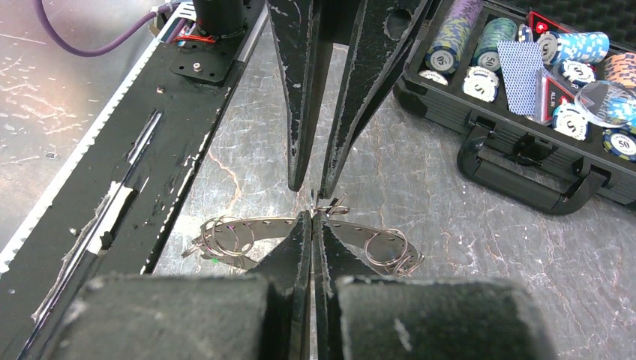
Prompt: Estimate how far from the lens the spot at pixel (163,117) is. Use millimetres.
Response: 374

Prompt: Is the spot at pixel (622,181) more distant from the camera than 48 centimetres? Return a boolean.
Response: false

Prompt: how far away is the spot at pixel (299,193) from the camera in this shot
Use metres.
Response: 0.345

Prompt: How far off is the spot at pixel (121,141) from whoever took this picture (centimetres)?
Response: 35.2

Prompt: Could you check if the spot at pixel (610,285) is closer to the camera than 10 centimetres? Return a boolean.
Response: false

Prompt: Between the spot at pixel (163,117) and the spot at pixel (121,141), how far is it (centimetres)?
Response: 5.2

